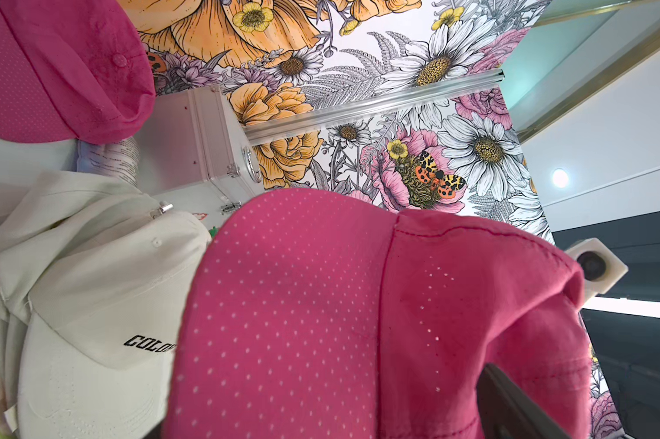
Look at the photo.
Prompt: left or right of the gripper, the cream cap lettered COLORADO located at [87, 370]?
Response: left

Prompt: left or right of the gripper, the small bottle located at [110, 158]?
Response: left

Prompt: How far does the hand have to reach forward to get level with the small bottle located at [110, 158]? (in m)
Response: 0.306 meters

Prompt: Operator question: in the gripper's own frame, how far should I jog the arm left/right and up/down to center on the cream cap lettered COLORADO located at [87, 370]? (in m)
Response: left by 0.243 meters, then down by 0.145 meters

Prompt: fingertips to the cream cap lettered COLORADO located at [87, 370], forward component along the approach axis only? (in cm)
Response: 11.2 centimeters

